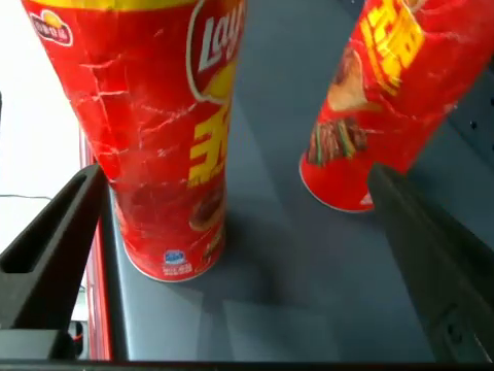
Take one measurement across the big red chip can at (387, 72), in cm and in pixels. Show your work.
True size ~ 5.9 cm
Edges: (348, 44), (444, 114)
Size in pixels = sqrt((444 - 348)**2 + (114 - 44)**2) = 119 px
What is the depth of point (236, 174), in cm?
26.1
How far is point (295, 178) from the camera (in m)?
0.255
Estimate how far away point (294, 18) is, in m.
0.370
